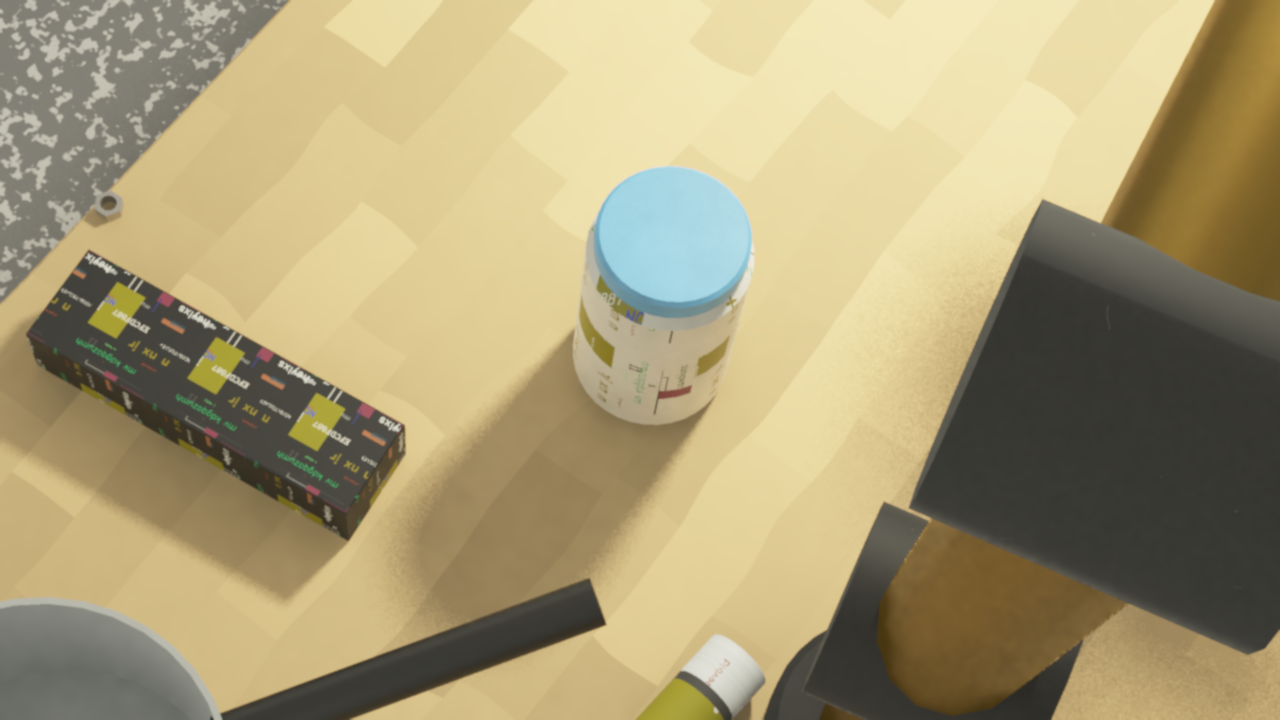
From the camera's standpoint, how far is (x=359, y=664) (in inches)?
41.23

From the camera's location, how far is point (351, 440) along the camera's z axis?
1.16 meters

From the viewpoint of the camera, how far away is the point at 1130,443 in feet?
1.90

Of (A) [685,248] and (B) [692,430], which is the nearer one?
(A) [685,248]

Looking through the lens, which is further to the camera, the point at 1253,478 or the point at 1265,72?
the point at 1265,72

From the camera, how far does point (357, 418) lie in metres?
1.16

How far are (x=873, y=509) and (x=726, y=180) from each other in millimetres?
192

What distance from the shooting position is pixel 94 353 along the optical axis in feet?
3.81

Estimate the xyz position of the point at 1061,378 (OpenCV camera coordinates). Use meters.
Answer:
(0.099, 0.004, 0.579)

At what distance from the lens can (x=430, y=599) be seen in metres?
1.17

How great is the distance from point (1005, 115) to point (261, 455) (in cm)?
43.5

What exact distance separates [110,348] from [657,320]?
0.27 m

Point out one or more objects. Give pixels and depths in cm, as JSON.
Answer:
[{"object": "jar", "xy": [662, 294], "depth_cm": 108.8}, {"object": "nut", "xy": [106, 199], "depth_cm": 123.5}]

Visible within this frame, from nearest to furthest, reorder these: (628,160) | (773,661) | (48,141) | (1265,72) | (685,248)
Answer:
(1265,72)
(685,248)
(773,661)
(628,160)
(48,141)

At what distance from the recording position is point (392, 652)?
3.436ft

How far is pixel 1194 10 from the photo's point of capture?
1.33 m

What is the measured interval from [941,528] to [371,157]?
566 mm

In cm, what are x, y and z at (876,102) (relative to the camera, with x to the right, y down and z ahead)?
(12.5, -13.6, 129.6)
